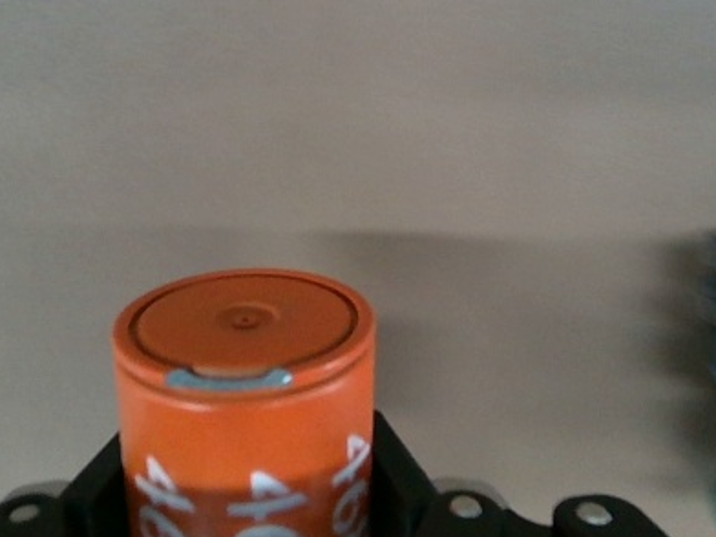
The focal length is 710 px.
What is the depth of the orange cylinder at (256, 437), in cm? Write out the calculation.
Real span: about 3.9 cm
Edges: (121, 437), (371, 437)
Span in pixels = 371 - 121 = 250 px
Distance = focal length * real span / span in pixels = 710 * 3.9 / 250 = 11.1 cm
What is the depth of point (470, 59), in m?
0.154
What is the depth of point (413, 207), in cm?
16.8
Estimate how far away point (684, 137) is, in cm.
15.6
